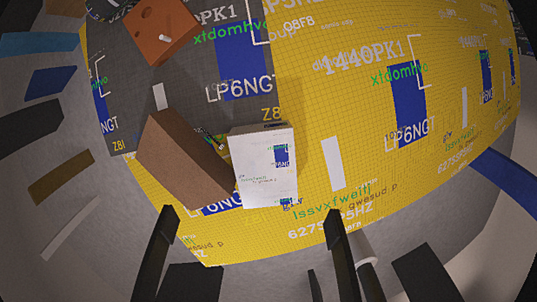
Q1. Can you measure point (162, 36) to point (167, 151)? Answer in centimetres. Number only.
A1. 15.3

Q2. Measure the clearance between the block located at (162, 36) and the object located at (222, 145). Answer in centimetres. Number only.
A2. 11.9

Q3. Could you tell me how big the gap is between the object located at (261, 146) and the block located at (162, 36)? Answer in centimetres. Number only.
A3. 14.7

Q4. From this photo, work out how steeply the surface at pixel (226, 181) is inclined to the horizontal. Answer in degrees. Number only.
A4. 90

